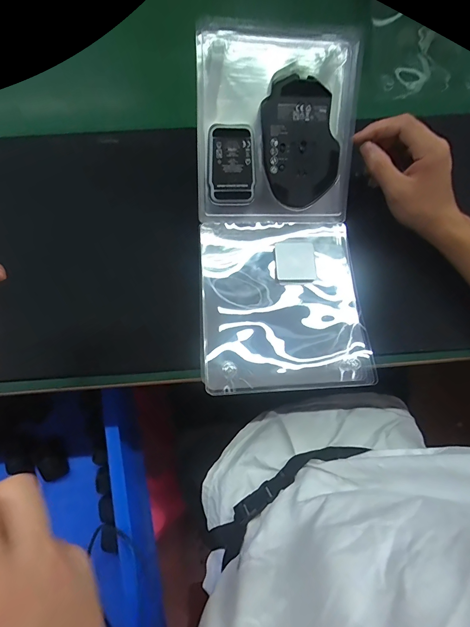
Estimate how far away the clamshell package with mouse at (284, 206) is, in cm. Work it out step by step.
Edge pixels: (277, 26), (287, 390)
Actual size ≈ 38.9 cm
Apparent size = √((287 − 277)² + (390 − 26)²) = 364 px
Focal length ≈ 330 px
Distance = focal length × actual size / apparent size = 330 × 38.9 / 364 = 35.3 cm
